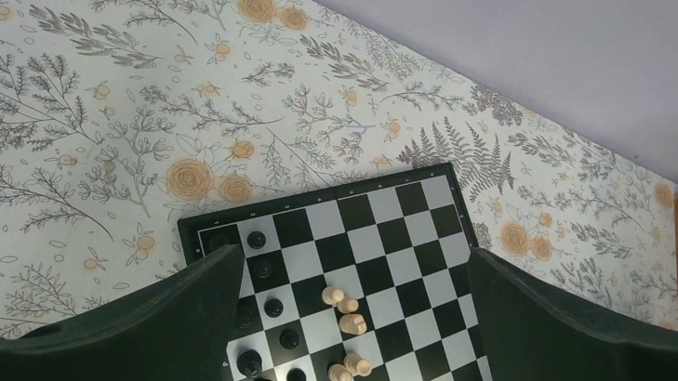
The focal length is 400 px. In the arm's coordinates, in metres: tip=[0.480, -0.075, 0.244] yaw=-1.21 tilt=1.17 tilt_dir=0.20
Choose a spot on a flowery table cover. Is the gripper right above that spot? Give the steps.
Flowery table cover: pixel (179, 98)
Where the gripper would land: (270, 287)
Error right in the image ≈ -0.094 m
Error up in the image ≈ 0.172 m
Image right, in the arm's axes = (cos(yaw), sin(yaw)) = (cos(-1.21), sin(-1.21)) = (0.353, -0.936)
Image up, in the arm's axes = (-sin(yaw), cos(yaw)) = (0.936, 0.353)
Move = error right × image right + error up × image up = -0.094 × (0.353, -0.936) + 0.172 × (0.936, 0.353) = (0.128, 0.149) m
New position = tip + move = (0.480, -0.075) + (0.128, 0.149) = (0.608, 0.074) m
Distance to move = √(0.128² + 0.149²) = 0.196 m
Lined up (within 0.02 m)? 0.196 ≥ 0.02, so no
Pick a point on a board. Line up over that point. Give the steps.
Board: pixel (370, 237)
Where the gripper would land: (270, 287)
Error right in the image ≈ 0.093 m
Error up in the image ≈ 0.050 m
Image right, in the arm's axes = (cos(yaw), sin(yaw)) = (cos(-1.21), sin(-1.21)) = (0.353, -0.936)
Image up, in the arm's axes = (-sin(yaw), cos(yaw)) = (0.936, 0.353)
Move = error right × image right + error up × image up = 0.093 × (0.353, -0.936) + 0.050 × (0.936, 0.353) = (0.080, -0.069) m
New position = tip + move = (0.480, -0.075) + (0.080, -0.069) = (0.560, -0.144) m
Distance to move = √(0.080² + (-0.069)²) = 0.106 m
Already lined up (within 0.02 m)? 0.106 ≥ 0.02, so no
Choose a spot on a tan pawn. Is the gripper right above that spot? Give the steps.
Tan pawn: pixel (339, 376)
Where the gripper would land: (270, 287)
Error right in the image ≈ 0.056 m
Error up in the image ≈ -0.072 m
Image right, in the arm's axes = (cos(yaw), sin(yaw)) = (cos(-1.21), sin(-1.21)) = (0.353, -0.936)
Image up, in the arm's axes = (-sin(yaw), cos(yaw)) = (0.936, 0.353)
Move = error right × image right + error up × image up = 0.056 × (0.353, -0.936) + (-0.072) × (0.936, 0.353) = (-0.048, -0.078) m
New position = tip + move = (0.480, -0.075) + (-0.048, -0.078) = (0.432, -0.153) m
Distance to move = √((-0.048)² + (-0.078)²) = 0.092 m
Lined up (within 0.02 m)? 0.092 ≥ 0.02, so no
